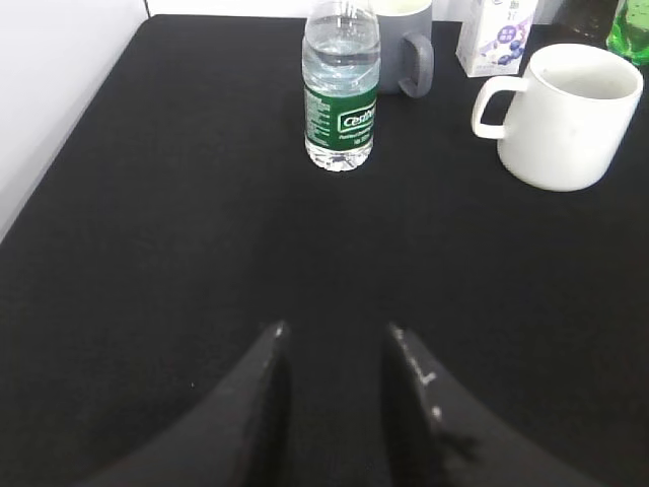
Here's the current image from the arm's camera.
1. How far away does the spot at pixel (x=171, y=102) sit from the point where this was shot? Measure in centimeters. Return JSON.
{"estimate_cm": 48.9}
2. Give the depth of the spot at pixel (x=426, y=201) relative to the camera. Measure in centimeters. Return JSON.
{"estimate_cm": 39.9}
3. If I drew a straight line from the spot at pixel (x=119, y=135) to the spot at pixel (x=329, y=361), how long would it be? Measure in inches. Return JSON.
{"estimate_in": 11.4}
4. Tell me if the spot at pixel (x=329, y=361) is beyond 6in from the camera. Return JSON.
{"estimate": true}
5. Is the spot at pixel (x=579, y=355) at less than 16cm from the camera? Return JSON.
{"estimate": false}
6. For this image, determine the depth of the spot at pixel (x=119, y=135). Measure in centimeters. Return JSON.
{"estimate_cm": 45.3}
